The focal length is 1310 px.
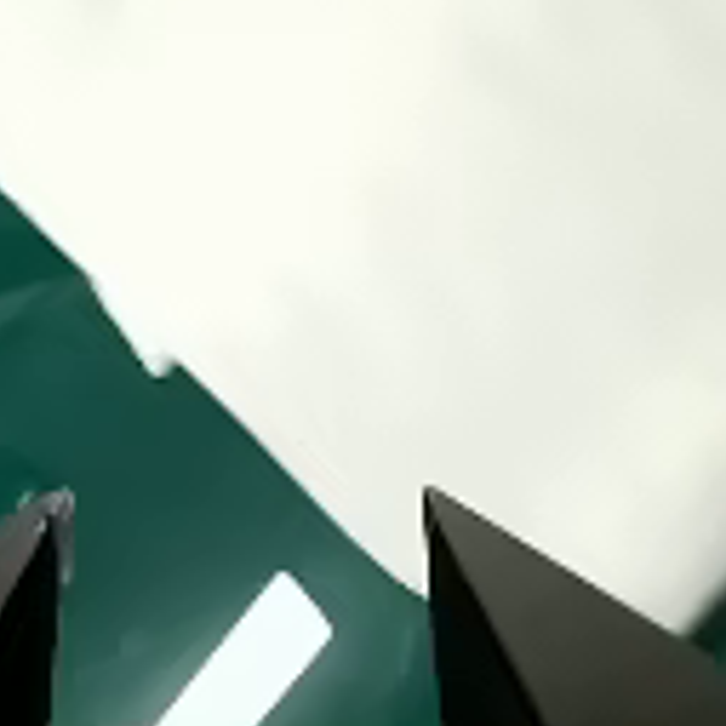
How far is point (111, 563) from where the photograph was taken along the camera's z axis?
1.272 feet

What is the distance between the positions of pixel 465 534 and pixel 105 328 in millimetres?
224

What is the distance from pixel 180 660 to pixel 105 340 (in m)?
0.10

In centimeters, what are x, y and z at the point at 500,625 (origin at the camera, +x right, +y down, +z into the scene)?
(1.4, 2.8, 14.4)

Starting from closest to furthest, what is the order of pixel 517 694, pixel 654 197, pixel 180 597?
pixel 517 694 < pixel 654 197 < pixel 180 597

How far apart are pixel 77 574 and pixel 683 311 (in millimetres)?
215

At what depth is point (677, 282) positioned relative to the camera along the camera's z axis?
0.26m

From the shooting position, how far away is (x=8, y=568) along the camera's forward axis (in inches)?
5.39

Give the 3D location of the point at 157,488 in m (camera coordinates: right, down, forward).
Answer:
(-0.058, 0.036, 0.369)

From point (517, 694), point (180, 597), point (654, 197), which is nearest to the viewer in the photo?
point (517, 694)

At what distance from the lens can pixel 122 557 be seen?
1.261 feet

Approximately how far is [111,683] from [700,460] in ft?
0.69

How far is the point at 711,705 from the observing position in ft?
0.39

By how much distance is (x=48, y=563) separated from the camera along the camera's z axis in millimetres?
147

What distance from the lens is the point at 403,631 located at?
12.83 inches

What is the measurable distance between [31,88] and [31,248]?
4.9 centimetres

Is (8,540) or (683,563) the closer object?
(8,540)

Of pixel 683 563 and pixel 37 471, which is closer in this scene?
pixel 683 563

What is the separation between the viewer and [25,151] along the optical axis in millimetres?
367

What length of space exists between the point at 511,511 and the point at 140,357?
121 millimetres

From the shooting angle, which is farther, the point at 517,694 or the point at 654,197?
the point at 654,197

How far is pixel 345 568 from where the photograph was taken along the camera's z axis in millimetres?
332

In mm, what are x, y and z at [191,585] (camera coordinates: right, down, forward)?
(-48, 63, 368)
